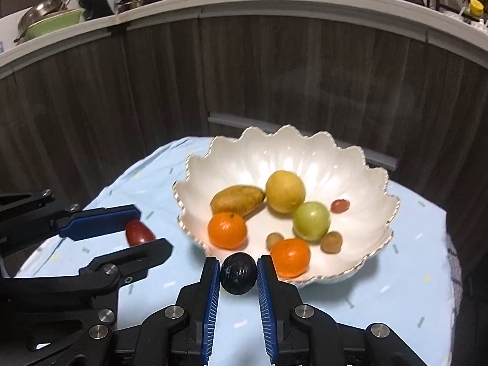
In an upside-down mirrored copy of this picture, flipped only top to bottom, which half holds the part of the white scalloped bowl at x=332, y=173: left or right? right
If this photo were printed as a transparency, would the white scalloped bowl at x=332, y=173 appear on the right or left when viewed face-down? left
